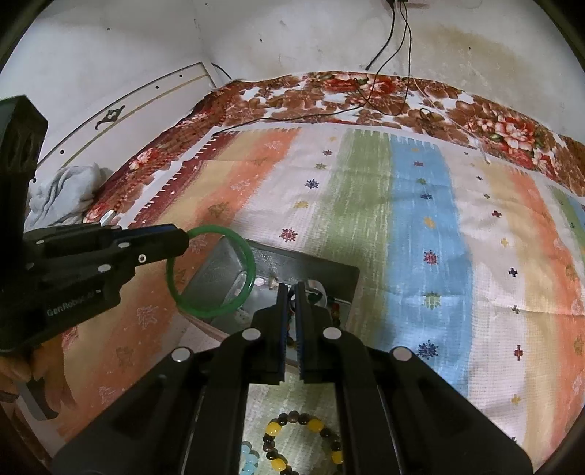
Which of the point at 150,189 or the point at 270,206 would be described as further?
the point at 150,189

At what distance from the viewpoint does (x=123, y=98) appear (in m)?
0.566

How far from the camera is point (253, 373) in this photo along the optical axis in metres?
0.066

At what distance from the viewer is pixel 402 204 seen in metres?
0.307

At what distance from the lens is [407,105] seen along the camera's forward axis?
55.9 cm

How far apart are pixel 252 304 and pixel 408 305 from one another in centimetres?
17.2

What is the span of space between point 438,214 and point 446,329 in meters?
0.177

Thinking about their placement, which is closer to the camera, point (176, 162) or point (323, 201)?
point (323, 201)

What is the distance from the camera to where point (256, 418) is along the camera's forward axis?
15.6 centimetres

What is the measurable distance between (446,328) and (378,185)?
0.245 metres

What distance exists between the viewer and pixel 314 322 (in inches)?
3.53

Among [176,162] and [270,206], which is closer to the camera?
[270,206]

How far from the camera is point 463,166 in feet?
1.178

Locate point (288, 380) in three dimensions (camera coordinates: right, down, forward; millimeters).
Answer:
(-4, 136, 181)

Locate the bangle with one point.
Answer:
[212,270]

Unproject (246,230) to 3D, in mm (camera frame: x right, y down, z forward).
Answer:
(-66, -9, 316)

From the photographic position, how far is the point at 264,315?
0.303ft

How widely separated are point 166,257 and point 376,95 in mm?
789
